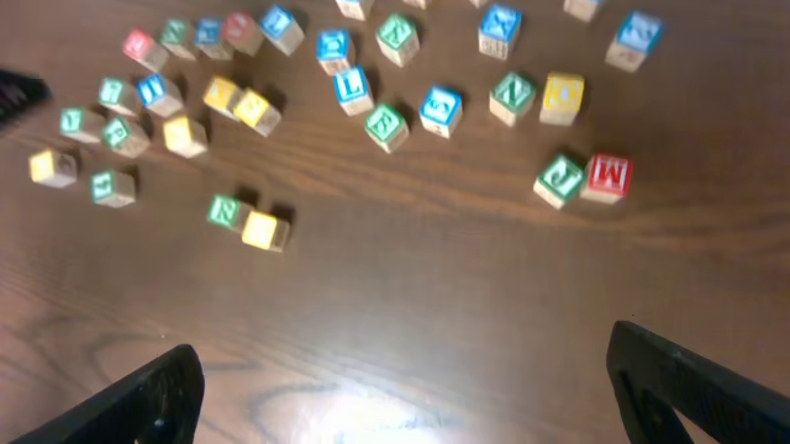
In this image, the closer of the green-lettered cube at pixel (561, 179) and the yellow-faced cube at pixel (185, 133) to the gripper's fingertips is the green-lettered cube.
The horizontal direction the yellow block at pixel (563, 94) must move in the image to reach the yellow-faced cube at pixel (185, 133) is left.
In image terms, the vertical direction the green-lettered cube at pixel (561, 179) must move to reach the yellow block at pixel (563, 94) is up.
